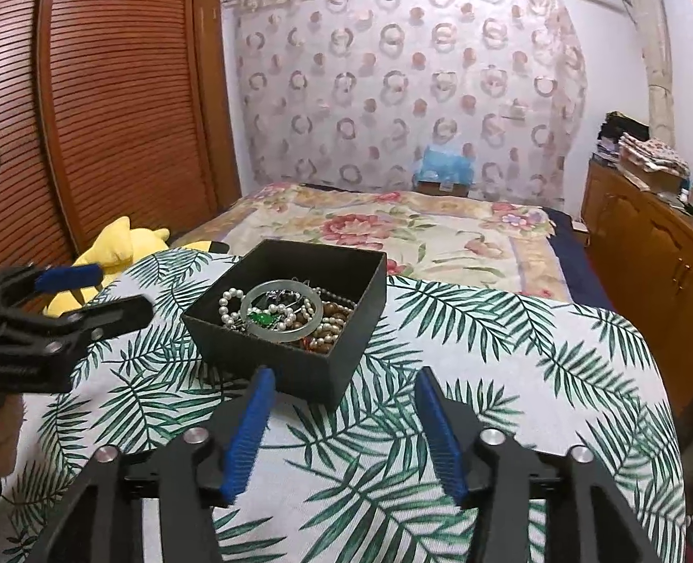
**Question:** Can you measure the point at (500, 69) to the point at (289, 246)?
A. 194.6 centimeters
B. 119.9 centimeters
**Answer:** A

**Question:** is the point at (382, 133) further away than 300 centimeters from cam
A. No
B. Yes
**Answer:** A

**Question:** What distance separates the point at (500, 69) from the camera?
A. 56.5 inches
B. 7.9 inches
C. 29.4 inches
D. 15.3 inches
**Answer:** A

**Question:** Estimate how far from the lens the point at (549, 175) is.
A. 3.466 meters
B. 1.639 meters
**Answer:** B

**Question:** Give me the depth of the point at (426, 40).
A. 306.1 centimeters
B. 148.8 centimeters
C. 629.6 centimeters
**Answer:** B

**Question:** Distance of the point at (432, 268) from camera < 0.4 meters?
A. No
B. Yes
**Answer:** A

